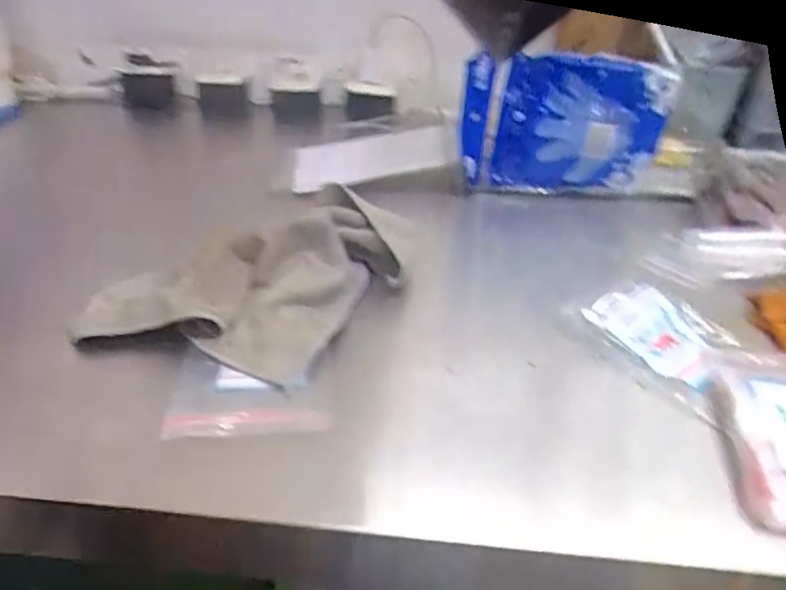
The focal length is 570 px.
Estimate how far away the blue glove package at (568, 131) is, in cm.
60.0
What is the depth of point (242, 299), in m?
0.419
